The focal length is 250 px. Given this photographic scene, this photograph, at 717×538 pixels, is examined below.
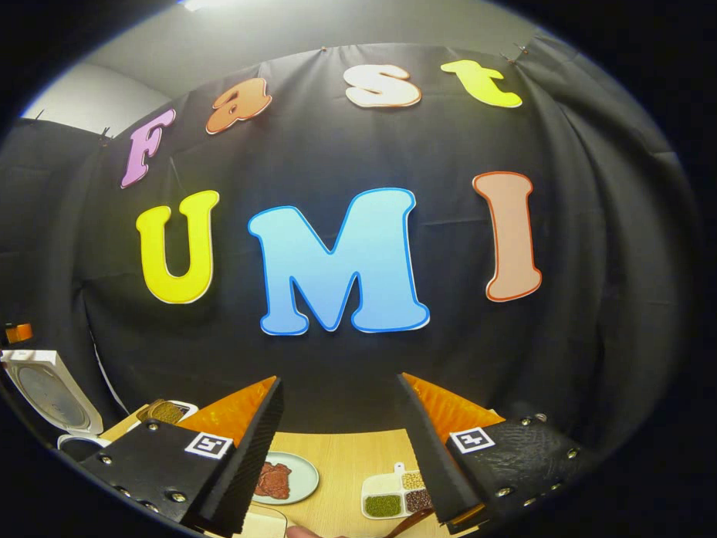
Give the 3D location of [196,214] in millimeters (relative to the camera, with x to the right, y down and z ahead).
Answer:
(-376, -150, 477)

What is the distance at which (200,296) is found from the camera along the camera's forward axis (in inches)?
18.69

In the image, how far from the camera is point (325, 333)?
459 millimetres

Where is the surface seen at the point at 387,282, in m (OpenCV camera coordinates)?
(0.052, 0.027, 0.442)

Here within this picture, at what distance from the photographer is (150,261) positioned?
47.3cm

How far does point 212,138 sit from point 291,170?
29.0cm

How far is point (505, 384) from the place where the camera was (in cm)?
45.1

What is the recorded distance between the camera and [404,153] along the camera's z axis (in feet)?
1.469

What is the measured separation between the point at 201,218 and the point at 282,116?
344 millimetres

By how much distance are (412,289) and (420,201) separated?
18.8cm

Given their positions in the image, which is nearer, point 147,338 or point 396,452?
point 396,452

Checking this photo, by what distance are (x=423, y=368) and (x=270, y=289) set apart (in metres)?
0.357

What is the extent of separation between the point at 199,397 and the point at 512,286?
32.40 inches

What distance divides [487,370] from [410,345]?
206 mm

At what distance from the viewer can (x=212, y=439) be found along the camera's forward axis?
56 mm

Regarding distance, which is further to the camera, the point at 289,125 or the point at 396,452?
the point at 289,125

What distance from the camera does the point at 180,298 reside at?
18.69 inches

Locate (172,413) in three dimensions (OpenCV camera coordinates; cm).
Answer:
(-38.2, 34.8, 31.9)

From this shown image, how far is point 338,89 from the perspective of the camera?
47.1 cm

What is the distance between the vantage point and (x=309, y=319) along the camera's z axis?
45.9cm
